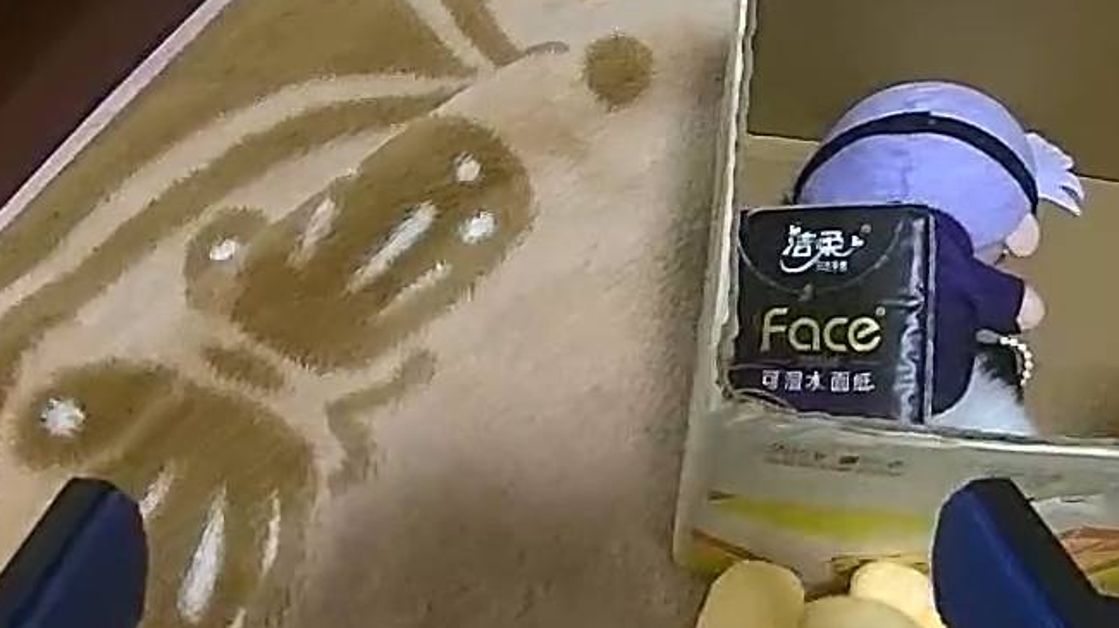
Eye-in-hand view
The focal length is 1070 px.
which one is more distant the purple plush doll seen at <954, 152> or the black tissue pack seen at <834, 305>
The more distant is the purple plush doll.
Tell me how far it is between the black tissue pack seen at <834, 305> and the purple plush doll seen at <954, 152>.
The distance is about 6.4 cm.
